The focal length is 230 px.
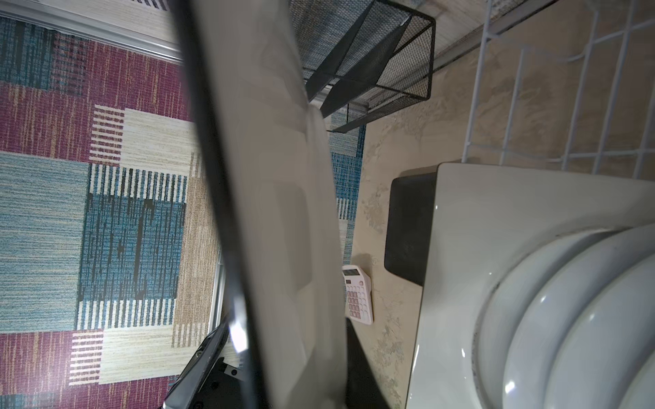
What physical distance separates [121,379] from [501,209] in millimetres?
922

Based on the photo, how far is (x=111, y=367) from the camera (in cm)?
60.8

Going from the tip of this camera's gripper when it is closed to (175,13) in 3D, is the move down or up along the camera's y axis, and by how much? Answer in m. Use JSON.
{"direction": "up", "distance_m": 0.094}

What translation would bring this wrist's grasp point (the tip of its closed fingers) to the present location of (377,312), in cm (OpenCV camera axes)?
(13.6, 21.1, 49.0)

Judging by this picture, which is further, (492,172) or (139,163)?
(139,163)

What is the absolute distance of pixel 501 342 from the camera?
0.484ft

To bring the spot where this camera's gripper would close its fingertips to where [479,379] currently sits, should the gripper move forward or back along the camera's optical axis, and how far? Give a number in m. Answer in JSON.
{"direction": "forward", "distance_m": 0.057}

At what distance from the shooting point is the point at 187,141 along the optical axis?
0.637 metres

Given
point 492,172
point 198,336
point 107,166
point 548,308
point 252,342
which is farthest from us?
point 198,336

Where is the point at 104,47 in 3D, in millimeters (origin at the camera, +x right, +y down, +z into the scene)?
(-537, -354, 563)

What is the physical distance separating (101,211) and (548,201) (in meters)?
0.827

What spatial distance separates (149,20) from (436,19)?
59.6 cm

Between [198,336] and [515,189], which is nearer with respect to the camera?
[515,189]

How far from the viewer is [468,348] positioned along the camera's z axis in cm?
15.2

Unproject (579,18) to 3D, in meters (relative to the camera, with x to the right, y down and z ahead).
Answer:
(0.301, -0.203, 0.271)

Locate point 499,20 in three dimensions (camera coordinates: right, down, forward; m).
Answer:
(0.280, -0.270, 0.367)

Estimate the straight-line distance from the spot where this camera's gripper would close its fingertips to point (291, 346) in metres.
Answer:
0.031

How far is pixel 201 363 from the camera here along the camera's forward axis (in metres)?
0.204

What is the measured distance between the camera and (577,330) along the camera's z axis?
0.123 metres

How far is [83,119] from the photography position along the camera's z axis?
556mm

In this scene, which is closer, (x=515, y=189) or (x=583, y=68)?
(x=515, y=189)

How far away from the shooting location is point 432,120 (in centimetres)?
47.4

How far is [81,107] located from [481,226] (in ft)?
2.725

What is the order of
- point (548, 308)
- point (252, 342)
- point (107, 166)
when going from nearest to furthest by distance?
point (252, 342), point (548, 308), point (107, 166)

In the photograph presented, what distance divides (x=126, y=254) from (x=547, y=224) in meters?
0.811

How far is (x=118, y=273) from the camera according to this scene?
0.600m

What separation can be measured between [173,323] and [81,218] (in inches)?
13.47
